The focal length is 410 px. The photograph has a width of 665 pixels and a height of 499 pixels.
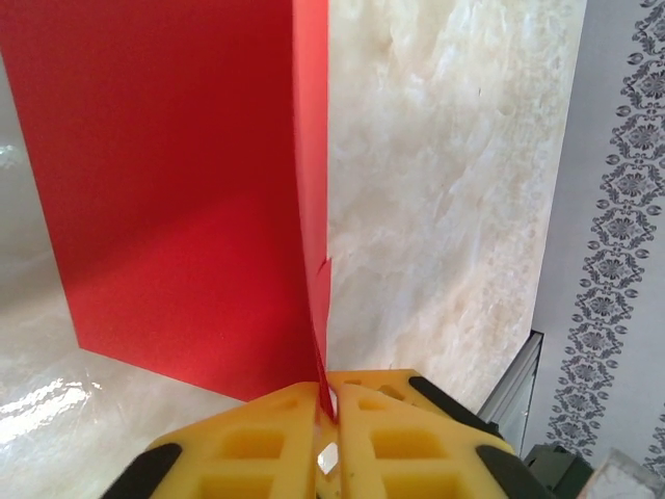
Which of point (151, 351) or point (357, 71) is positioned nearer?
point (151, 351)

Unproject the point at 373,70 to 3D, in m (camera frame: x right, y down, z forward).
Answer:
(0.021, -0.080, 0.179)

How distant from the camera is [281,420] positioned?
71 millimetres

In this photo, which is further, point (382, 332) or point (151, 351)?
point (382, 332)

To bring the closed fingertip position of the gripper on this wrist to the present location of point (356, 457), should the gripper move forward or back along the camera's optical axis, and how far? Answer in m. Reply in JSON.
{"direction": "back", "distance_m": 0.034}

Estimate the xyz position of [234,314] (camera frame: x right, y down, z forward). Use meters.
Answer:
(-0.030, 0.020, 0.133)

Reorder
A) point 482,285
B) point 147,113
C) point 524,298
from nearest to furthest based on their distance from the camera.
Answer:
point 147,113 → point 482,285 → point 524,298

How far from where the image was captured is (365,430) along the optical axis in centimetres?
6.8

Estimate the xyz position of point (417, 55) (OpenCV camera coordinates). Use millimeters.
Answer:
(45, -98, 202)

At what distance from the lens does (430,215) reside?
25.3cm

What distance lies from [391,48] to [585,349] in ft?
2.069

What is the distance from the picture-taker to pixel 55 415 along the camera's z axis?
0.108 metres

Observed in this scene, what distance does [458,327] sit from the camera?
34.0 centimetres

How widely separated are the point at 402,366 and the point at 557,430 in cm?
60.3

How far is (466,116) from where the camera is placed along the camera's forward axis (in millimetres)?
260

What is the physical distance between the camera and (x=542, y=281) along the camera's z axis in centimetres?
62.6

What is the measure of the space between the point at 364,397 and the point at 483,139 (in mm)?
259

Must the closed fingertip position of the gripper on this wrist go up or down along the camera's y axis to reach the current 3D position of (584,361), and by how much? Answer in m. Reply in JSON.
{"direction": "down", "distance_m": 0.136}

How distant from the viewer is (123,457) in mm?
127

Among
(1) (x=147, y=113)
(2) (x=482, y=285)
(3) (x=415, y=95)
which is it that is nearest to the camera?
(1) (x=147, y=113)

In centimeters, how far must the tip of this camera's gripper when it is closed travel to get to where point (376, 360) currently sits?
15.4

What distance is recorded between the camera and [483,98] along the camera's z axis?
275 millimetres

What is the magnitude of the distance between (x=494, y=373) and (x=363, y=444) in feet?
1.521

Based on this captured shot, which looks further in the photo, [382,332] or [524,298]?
[524,298]

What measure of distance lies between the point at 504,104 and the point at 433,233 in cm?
12.7

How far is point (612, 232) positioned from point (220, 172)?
2.000 ft

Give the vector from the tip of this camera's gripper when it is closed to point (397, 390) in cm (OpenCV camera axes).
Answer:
(2.2, 1.0, 3.8)
